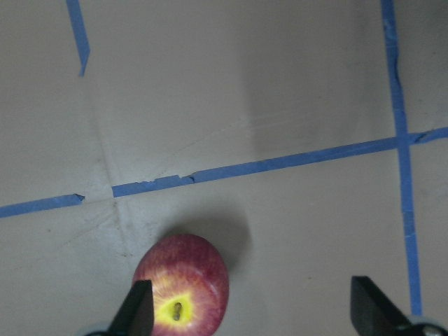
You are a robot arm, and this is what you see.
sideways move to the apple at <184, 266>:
4.1 cm to the left.
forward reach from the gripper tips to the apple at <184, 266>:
6.8 cm.
